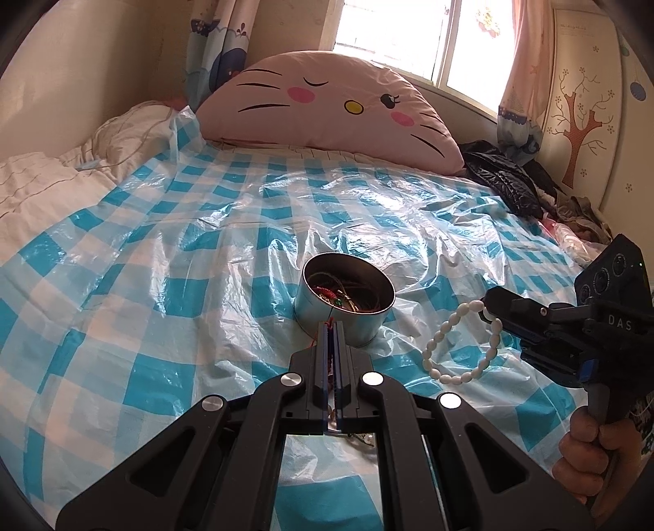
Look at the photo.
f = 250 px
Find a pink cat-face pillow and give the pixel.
(327, 106)
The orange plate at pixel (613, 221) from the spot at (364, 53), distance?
This image doesn't seem to have an orange plate in it.
